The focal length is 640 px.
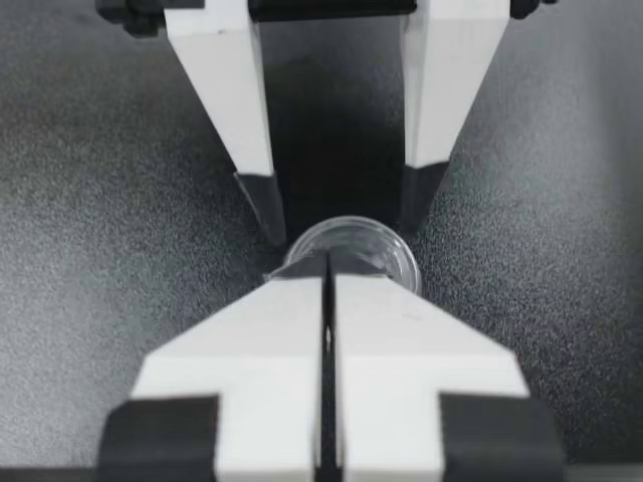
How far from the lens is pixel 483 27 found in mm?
154

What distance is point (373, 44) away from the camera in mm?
275

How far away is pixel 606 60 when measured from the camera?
271 mm

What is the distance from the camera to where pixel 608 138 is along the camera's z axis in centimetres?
25.7

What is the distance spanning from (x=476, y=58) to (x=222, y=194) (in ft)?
0.399

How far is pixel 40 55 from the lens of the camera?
0.276 m

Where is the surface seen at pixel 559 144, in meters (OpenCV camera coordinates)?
(0.096, -0.043, 0.257)

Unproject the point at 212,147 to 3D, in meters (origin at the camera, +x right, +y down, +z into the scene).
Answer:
(-0.043, -0.042, 0.258)

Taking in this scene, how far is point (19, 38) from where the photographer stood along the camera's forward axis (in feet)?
0.916

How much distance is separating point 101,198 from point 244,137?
0.100 m

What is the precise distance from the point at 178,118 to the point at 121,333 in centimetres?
9.1

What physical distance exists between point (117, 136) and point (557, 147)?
178 mm

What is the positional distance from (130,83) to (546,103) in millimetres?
174

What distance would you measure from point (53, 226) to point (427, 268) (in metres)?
0.144

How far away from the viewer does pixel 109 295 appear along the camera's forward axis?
23.7 centimetres

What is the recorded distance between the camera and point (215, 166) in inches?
10.03

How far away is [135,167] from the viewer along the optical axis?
0.257 metres

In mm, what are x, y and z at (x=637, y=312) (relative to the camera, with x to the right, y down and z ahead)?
(115, 22, 230)
